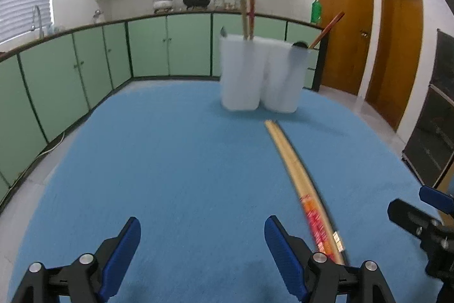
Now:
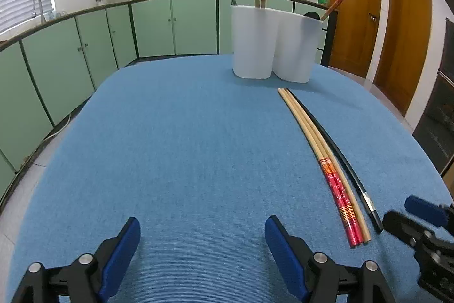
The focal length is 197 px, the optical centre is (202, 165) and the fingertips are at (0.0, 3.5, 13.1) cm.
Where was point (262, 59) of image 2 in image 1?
[249, 91]
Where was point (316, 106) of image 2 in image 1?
[303, 137]
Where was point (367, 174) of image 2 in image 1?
[348, 207]
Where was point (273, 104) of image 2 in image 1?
[258, 138]
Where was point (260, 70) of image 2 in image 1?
[247, 102]
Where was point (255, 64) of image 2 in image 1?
[243, 97]
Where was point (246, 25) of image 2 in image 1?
[234, 58]
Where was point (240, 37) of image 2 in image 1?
[228, 70]
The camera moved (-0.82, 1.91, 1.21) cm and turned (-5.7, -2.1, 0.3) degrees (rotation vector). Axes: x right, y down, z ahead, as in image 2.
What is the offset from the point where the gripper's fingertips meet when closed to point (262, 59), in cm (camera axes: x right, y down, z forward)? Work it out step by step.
Same point in image 1: (249, 91)
Lens distortion: too large to triangulate
Estimated depth: about 26.8 cm
Right of the camera: about 9.5 cm
Down from the camera: about -16.8 cm
Offset = (right, down, depth) - fingertips = (9.5, -16.8, 26.8) - (0.0, 3.5, 13.1) = (9.5, -20.3, 13.7) cm
Would closing now pinch that exact spot? no
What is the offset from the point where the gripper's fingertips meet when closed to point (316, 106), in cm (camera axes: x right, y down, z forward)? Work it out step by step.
Same point in image 1: (303, 137)
Lens distortion: too large to triangulate
Estimated depth: about 24.3 cm
Right of the camera: about 16.8 cm
Down from the camera: about -8.7 cm
Offset = (right, down, depth) - fingertips = (16.8, -8.7, 24.3) - (0.0, 3.5, 13.1) = (16.8, -12.2, 11.2) cm
Would closing now pinch that exact spot? no
